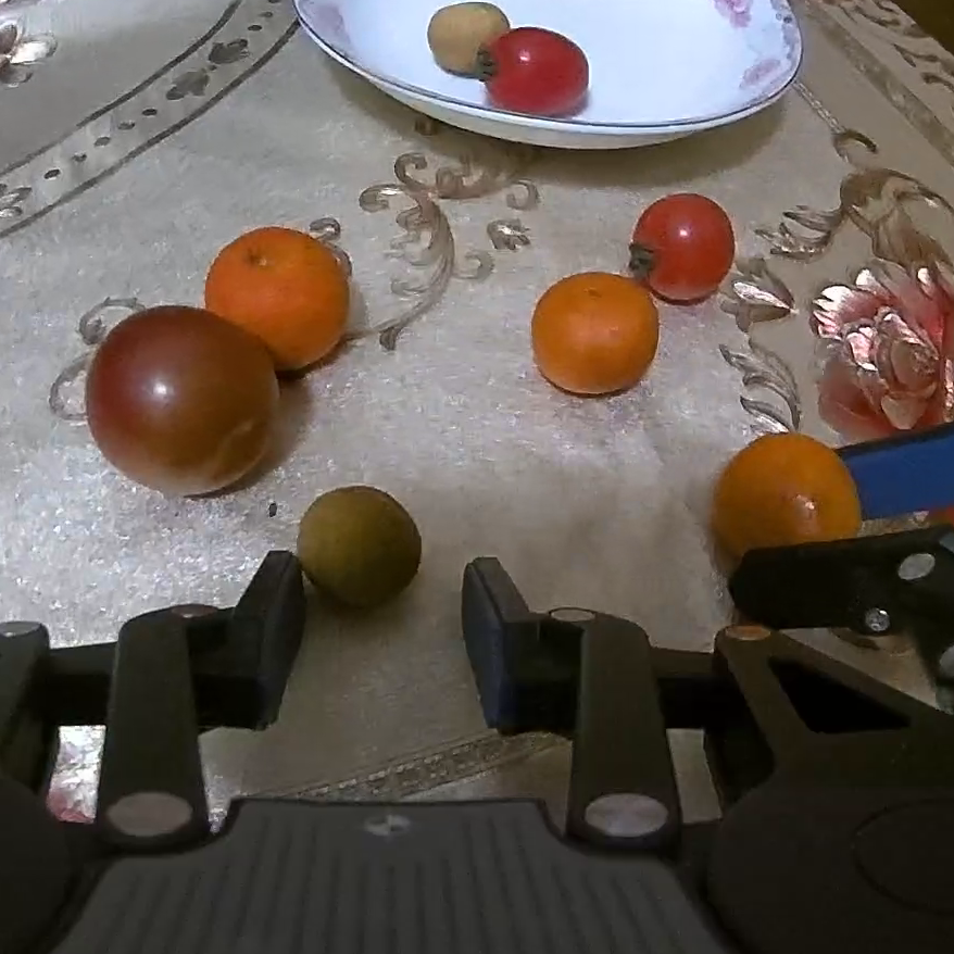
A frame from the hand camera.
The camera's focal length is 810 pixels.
If the robot picked up the small orange seen at [788, 502], it would carry it to the tan fruit seen at [467, 37] by moving it to the left in the frame.
The dark red tomato seen at [181, 399] is placed, relative to the tan fruit seen at [467, 37], to the left in this shot.
For horizontal centring in the image, the red cherry tomato seen at [685, 247] has to move to the left.
The small olive-green round fruit seen at [359, 545], as compared with the small orange seen at [788, 502], is found further to the left in the image.
The small orange seen at [788, 502] is the target; the vertical direction the red cherry tomato seen at [685, 247] needs to travel in the image is down.
The depth of the tan fruit seen at [467, 37] relative to the small orange seen at [788, 502], from the camera's perspective: farther.
